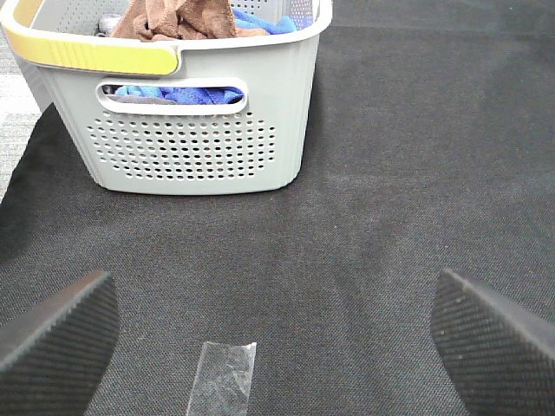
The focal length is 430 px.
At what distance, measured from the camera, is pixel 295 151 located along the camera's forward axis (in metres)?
0.43

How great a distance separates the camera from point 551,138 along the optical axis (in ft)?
1.74

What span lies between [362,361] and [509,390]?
0.28m

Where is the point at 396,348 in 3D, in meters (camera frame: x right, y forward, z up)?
(0.101, 0.359, -0.133)

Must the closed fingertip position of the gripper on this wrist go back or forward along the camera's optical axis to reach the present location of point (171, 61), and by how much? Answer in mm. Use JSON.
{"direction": "forward", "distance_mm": 205}

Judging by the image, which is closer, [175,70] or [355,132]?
[175,70]

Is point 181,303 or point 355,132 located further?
point 355,132

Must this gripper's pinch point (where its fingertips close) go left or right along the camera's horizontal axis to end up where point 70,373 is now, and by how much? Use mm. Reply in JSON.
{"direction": "left", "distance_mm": 45}

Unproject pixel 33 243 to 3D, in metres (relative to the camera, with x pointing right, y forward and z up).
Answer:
(-0.238, 0.424, -0.054)

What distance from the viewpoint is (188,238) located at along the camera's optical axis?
430 mm

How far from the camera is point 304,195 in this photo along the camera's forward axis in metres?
0.47

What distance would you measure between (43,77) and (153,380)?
0.26 meters

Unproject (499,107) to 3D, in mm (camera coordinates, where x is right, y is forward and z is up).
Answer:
(292, 565, 106)

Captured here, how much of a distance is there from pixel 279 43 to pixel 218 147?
13.0 cm

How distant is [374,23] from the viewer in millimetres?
704

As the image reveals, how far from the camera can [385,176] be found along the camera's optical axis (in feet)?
1.59

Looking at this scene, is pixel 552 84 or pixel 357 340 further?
pixel 552 84

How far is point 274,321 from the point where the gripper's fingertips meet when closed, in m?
0.27

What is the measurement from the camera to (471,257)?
16.43 inches

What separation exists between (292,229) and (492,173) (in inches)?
9.53

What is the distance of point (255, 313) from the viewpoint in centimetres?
37.9

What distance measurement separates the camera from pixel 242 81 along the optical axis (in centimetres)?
35.0

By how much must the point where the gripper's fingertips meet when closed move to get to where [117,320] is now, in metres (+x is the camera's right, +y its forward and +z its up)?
(-0.044, 0.000, -0.005)

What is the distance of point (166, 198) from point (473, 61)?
48.6 cm

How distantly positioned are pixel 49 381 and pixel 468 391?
0.307 feet
